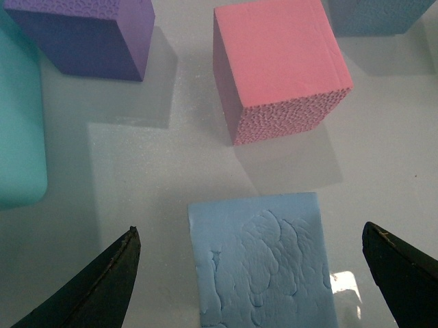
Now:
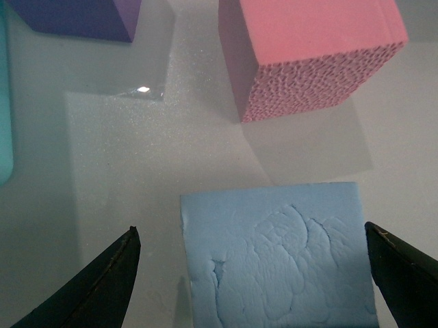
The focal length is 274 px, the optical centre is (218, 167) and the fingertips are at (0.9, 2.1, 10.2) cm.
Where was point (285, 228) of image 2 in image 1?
[264, 227]
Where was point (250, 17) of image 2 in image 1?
[236, 71]
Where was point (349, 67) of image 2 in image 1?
[313, 104]
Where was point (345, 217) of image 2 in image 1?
[308, 218]
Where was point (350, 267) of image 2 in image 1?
[311, 254]
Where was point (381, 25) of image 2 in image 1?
[333, 75]
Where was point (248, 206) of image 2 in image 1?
[237, 211]
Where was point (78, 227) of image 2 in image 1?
[100, 234]
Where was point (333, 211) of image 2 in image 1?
[299, 214]
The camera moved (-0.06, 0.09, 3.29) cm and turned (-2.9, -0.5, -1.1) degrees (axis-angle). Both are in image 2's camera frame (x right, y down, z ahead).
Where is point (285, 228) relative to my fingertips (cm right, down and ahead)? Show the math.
Same point in image 1: (264, 227)
Lens distortion: small
Corrected for the turn = (264, 227) rotated by (2.9, 0.5, 1.1) degrees = (265, 214)
Parallax in x = 265 - 285 = -20 px
Pixels from centre = 265 - 218 = 47 px
Depth = (focal length * move right - pixels from centre * move ahead) / parallax = (274 * (-0.06) - 47 * 3.29) / (-20) = (-16.44 - 154.63) / (-20) = -171.07 / (-20) = 8.6 cm
Right of the camera = (x - centre x) * depth / focal length = (285 - 218) * 8.6 / 274 = 2.1 cm
Down from the camera = (y - centre y) * depth / focal length = (228 - 167) * 8.6 / 274 = 1.9 cm
From the fingertips = (right, down, depth) - fingertips = (2.1, 1.9, 8.6) - (0.9, 2.1, 10.2) = (1.2, -0.2, -1.6) cm
Would closing now pinch that exact spot? maybe
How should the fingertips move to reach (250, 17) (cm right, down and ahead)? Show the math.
Same point in image 1: (236, 71)
Lens distortion: small
Corrected for the turn = (236, 71) rotated by (2.9, 0.5, 1.1) degrees = (241, 55)
Parallax in y = 55 - 17 = 38 px
Pixels from centre = 55 - 167 = -112 px
Depth = (focal length * move down - pixels from centre * move ahead) / parallax = (274 * 0.09 - (-112) * 3.29) / 38 = (24.66 - (-368.48)) / 38 = 393.14 / 38 = 10.3 cm
Right of the camera = (x - centre x) * depth / focal length = (250 - 218) * 10.3 / 274 = 1.2 cm
Down from the camera = (y - centre y) * depth / focal length = (17 - 167) * 10.3 / 274 = -5.6 cm
From the fingertips = (right, down, depth) - fingertips = (1.2, -5.6, 10.3) - (0.9, 2.1, 10.2) = (0.3, -7.7, 0.1) cm
Would closing now pinch that exact spot? no
